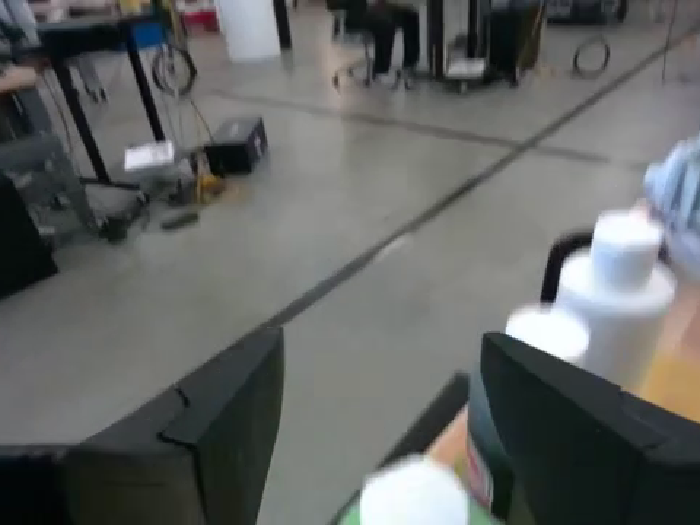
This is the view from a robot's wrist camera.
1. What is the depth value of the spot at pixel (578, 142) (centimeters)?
280.0 cm
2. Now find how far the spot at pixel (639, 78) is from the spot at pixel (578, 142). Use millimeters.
1477 mm
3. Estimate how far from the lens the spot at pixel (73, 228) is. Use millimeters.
2477 mm
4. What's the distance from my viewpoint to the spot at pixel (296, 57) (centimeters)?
544.0 cm
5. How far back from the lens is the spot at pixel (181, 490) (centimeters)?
5.5 cm
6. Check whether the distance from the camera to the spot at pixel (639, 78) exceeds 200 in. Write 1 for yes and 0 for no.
0
